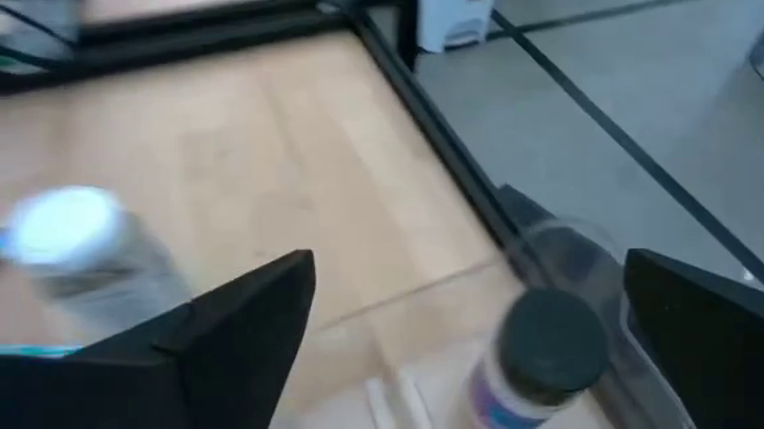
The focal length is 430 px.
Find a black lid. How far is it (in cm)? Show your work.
Location: (553, 347)
Endpoints: (511, 386), (589, 308)
Apparent size = √((589 - 511)² + (386 - 308)²) = 110 px
True size ≈ 4.8 cm
Distance from the camera = focal length · true size / apparent size = 430 · 4.8 / 110 = 18.8 cm
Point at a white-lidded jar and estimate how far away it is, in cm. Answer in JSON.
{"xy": [81, 245], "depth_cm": 19.5}
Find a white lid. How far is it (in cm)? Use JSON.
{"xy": [67, 222], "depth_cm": 20.0}
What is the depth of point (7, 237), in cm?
30.8
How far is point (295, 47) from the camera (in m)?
0.479
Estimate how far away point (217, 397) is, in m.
0.067
